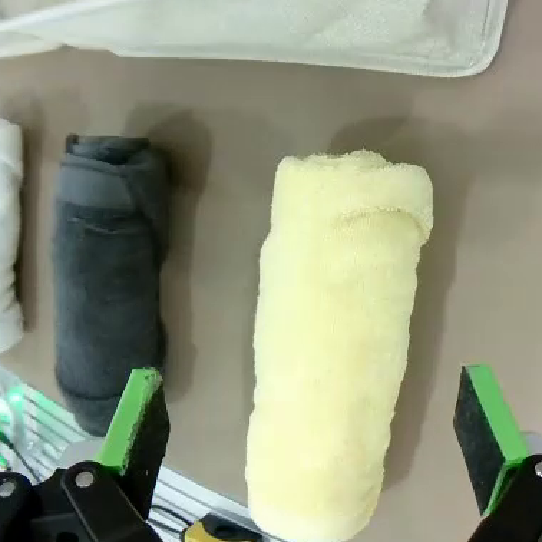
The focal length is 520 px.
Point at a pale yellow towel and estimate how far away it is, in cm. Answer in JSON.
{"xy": [334, 313], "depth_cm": 23.1}
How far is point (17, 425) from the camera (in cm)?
70.9
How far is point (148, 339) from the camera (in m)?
0.33
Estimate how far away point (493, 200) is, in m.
0.26
